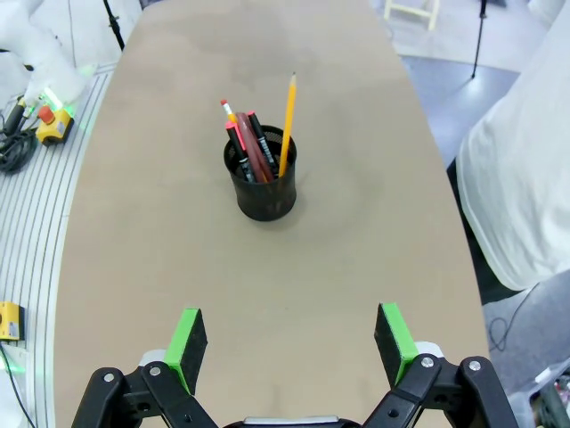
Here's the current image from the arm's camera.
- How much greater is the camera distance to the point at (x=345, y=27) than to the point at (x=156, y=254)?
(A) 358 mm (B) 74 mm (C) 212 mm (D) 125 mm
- C
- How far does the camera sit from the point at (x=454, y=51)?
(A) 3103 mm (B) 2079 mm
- B
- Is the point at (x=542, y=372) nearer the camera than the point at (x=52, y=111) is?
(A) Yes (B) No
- B
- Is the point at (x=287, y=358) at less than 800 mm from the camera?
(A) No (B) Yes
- B
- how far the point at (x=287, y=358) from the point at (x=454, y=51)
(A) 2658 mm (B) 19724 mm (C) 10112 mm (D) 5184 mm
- A
